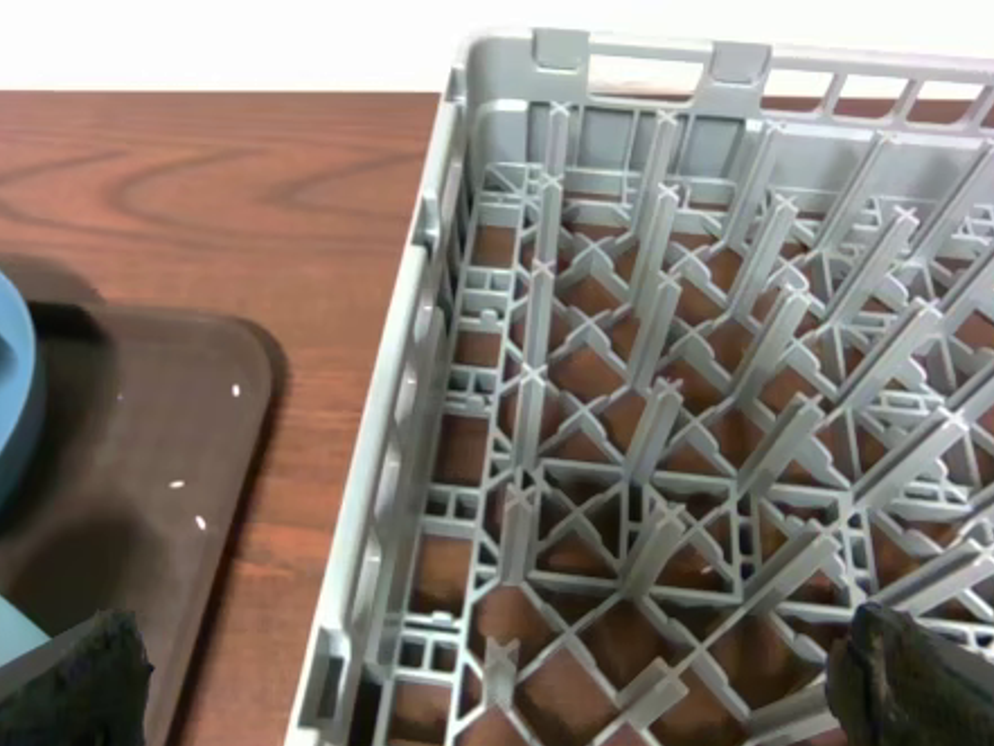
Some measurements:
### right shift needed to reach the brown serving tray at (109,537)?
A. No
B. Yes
A

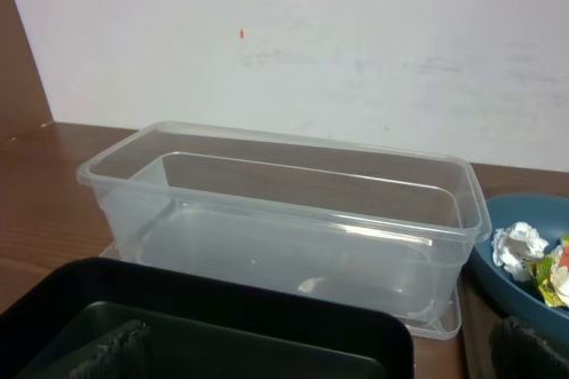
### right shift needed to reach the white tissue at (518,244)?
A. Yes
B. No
A

